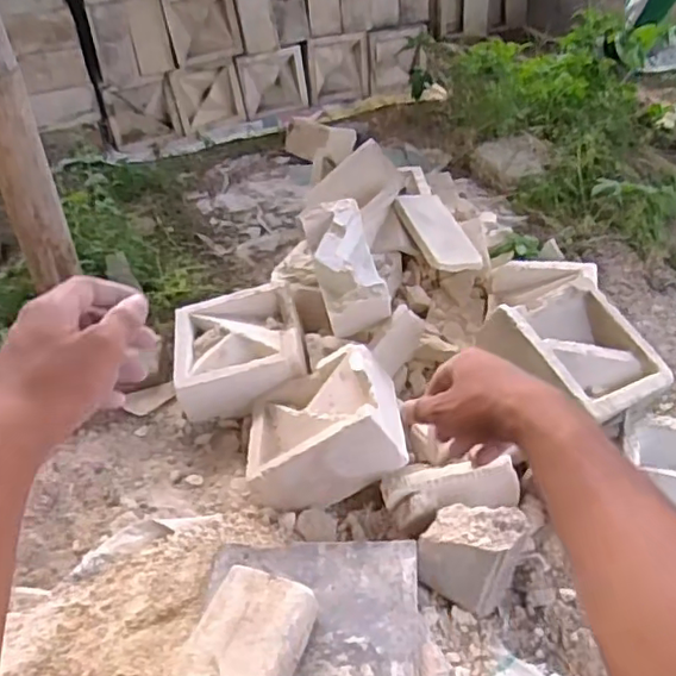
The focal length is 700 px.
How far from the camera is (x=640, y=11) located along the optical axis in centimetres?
226.6

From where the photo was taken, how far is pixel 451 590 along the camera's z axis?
0.838 metres

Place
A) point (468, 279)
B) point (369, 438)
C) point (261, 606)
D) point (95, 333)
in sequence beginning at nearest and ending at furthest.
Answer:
point (95, 333), point (261, 606), point (369, 438), point (468, 279)

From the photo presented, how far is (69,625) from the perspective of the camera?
82.3 centimetres

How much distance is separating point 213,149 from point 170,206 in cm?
34.2

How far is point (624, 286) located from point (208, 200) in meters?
1.019

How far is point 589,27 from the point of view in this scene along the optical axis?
1.828m

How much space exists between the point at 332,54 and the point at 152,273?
114.6 centimetres

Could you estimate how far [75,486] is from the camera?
1.049 metres

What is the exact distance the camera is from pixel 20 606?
0.873 metres

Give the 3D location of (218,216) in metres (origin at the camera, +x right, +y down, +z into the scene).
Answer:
(-0.292, -0.298, 1.716)

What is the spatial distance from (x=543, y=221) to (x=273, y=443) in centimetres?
80.3

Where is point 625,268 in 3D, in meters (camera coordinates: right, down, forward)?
(0.549, -0.133, 1.340)

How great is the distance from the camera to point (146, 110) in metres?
2.070

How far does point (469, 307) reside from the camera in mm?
1272

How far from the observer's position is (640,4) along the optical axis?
7.402 feet

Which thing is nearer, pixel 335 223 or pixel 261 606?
pixel 261 606

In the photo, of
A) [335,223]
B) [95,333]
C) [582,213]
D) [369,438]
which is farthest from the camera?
[582,213]

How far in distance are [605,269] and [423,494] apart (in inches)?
27.28

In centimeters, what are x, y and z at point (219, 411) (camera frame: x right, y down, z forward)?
(-18.8, 11.6, 111.6)

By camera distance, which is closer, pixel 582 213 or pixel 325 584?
pixel 325 584

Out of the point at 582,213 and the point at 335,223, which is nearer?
the point at 335,223

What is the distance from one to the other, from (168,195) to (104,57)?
526 millimetres
